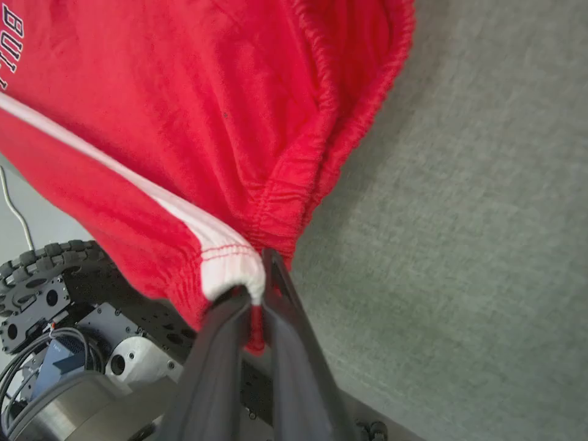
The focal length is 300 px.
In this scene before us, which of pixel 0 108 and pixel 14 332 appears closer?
pixel 0 108

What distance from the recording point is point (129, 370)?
14.91 inches

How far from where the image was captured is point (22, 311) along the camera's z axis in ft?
1.272

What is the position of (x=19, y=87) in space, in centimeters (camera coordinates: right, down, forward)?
(-17.7, -8.7, 17.1)

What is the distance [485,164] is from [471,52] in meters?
0.037

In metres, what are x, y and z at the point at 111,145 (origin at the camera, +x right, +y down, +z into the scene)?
(-0.097, -0.040, 0.150)

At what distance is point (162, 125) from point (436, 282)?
135mm

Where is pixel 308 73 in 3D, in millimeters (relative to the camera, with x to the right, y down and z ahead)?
(5, -57, 117)

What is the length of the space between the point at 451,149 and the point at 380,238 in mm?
40

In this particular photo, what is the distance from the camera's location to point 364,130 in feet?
0.382

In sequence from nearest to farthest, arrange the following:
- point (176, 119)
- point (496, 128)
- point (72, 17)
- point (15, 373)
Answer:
1. point (496, 128)
2. point (176, 119)
3. point (72, 17)
4. point (15, 373)

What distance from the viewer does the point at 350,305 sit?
0.410 ft

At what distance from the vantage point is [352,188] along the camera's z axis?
12.5cm

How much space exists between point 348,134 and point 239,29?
63 mm

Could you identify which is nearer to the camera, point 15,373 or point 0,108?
point 0,108

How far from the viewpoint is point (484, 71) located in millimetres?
102

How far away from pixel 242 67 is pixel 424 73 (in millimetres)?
68

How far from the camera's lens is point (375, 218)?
123 mm

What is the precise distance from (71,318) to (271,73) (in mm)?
463

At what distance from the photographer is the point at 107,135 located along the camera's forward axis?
0.151 meters

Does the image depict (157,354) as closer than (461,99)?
No

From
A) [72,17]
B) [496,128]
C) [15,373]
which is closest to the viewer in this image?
[496,128]

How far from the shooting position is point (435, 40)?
106 mm
